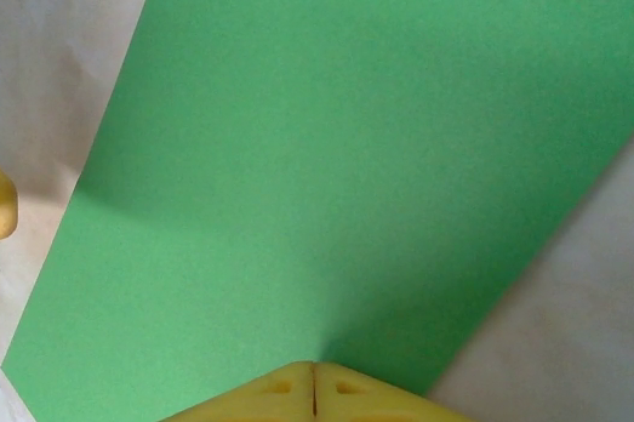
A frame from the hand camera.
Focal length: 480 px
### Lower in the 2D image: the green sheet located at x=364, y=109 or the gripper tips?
the gripper tips

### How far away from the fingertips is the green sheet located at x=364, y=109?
54 mm

